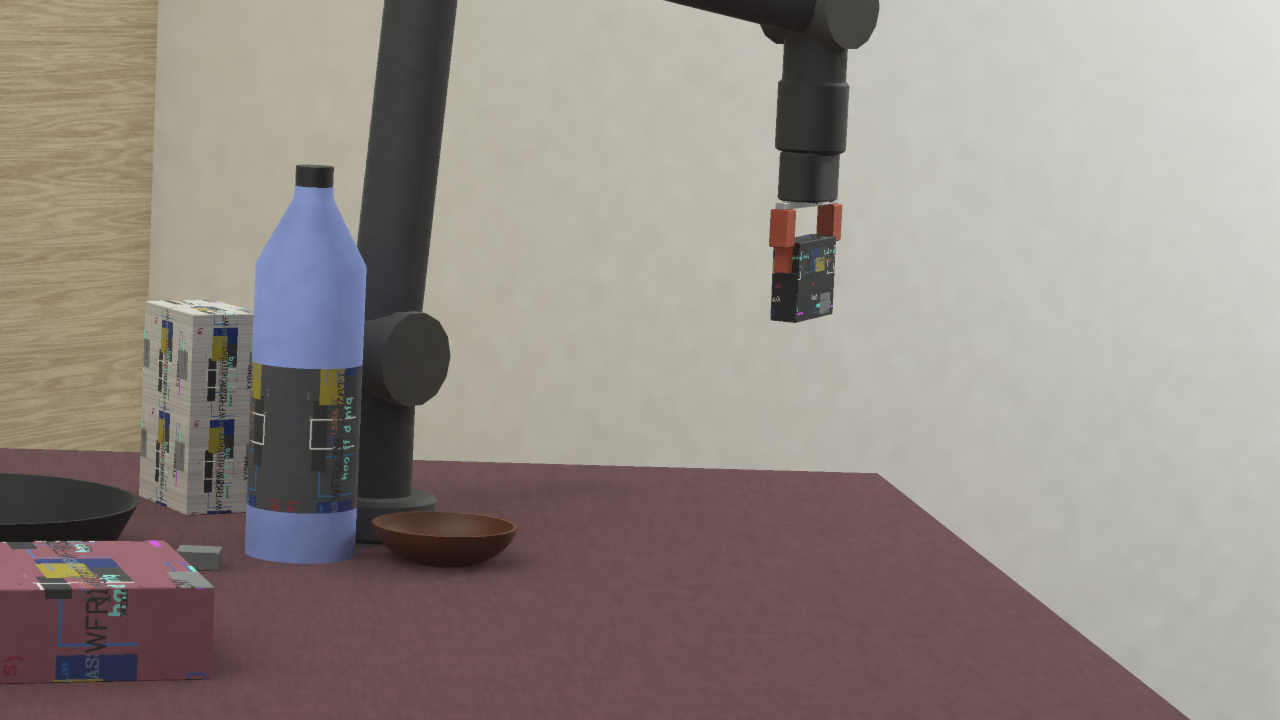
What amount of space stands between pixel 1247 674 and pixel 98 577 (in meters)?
3.010

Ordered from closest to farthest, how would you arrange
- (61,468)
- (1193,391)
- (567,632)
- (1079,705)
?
1. (1079,705)
2. (567,632)
3. (61,468)
4. (1193,391)

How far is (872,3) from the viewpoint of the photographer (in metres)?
3.222

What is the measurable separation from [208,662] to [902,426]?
3128mm

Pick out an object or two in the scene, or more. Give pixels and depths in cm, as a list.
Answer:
- box (805,281): 323.3 cm

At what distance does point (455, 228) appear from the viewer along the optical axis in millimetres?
5859

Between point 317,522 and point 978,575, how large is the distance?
0.543 m

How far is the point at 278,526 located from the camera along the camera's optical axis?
8.994ft

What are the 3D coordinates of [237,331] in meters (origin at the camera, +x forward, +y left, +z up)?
(2.934, 0.340, 0.024)

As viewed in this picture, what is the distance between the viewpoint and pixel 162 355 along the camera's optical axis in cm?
296.5

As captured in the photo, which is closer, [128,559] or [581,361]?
[128,559]

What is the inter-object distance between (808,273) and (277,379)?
680mm

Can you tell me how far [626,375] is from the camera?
5668mm

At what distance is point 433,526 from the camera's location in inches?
111.37

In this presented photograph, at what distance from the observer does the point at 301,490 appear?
273.6 cm

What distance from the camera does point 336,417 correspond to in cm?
273.8

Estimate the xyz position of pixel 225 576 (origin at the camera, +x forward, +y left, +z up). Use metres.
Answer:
(2.674, 0.319, -0.167)

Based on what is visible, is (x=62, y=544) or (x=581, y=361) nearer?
(x=62, y=544)
